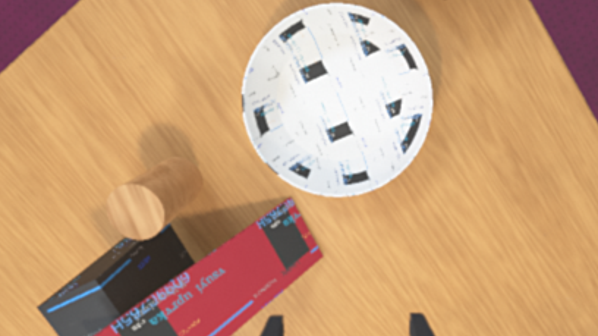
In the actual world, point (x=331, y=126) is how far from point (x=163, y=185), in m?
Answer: 0.142m
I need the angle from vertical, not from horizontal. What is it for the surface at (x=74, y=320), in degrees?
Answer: 90°
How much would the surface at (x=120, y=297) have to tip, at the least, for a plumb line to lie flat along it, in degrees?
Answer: 0°
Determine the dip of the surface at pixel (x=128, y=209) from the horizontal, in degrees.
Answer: 0°
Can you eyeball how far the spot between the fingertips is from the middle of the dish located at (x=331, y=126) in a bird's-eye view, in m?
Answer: 0.034m
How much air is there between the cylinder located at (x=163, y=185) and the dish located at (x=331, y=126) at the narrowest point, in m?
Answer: 0.071m
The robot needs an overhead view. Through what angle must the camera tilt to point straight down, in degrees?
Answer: 17°
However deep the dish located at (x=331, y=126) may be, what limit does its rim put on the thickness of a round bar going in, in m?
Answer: 0.138m
